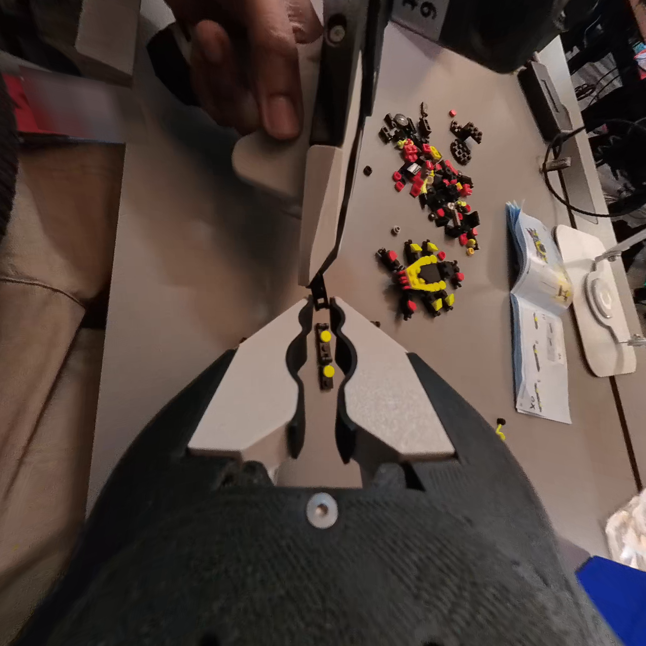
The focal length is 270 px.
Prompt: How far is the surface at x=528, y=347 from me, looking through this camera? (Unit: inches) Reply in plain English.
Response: From where the picture was taken, the surface at x=528, y=347 is about 11.8 in away.

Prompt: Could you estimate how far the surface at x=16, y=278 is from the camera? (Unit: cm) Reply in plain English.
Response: The estimated depth of the surface at x=16, y=278 from the camera is 15.6 cm.

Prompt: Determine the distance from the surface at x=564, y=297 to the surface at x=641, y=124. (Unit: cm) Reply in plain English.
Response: The surface at x=564, y=297 and the surface at x=641, y=124 sit about 178.9 cm from each other.

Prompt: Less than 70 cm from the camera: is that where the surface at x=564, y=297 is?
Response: yes

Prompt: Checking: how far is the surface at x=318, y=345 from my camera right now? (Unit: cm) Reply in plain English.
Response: The depth of the surface at x=318, y=345 is 19.2 cm.

